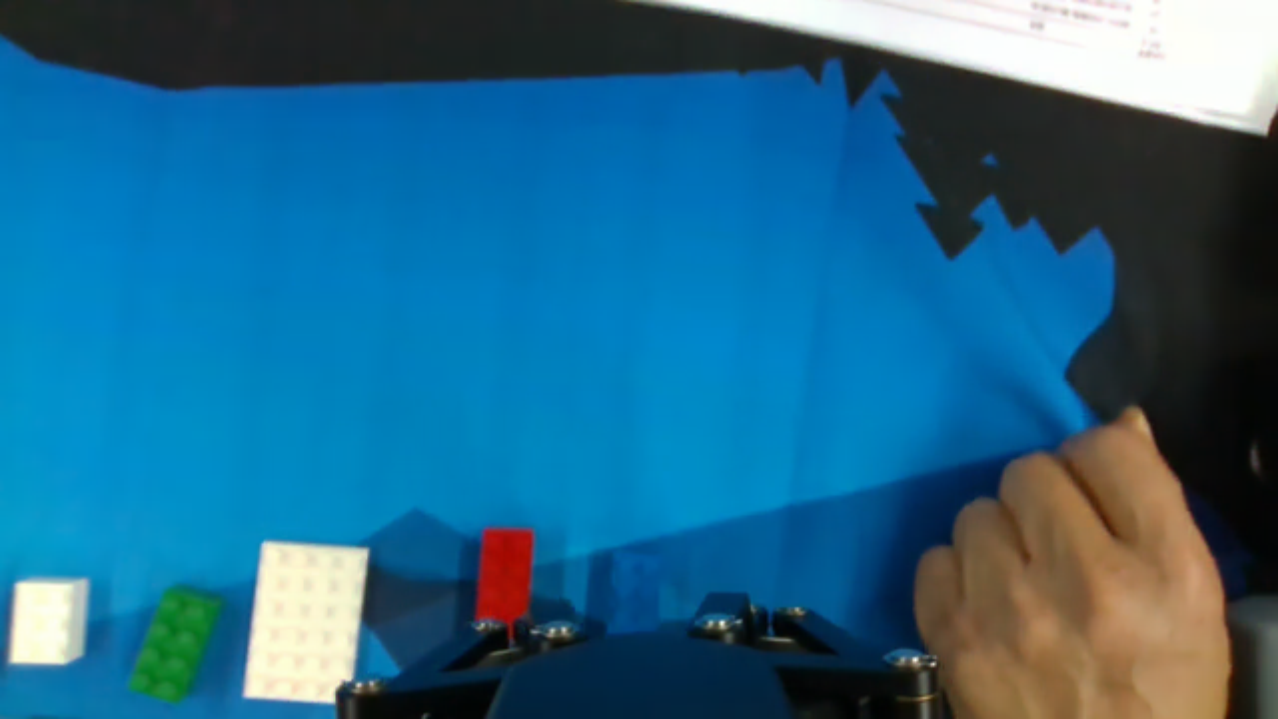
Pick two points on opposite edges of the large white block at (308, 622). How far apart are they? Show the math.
Actual span ≈ 3.2 cm
Endpoints: (253, 617), (358, 628)
Apparent span = sqrt((358 - 253)^2 + (628 - 617)^2) = 106 px
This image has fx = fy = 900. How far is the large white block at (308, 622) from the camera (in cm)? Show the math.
Depth = focal length * actual span / apparent span = 900 * 3.2 / 106 = 27.2 cm
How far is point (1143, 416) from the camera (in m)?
0.293
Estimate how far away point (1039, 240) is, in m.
0.317
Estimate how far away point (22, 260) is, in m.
0.284
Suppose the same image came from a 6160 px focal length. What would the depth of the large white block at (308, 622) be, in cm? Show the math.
Depth = focal length * actual span / apparent span = 6160 * 3.2 / 106 = 186.0 cm
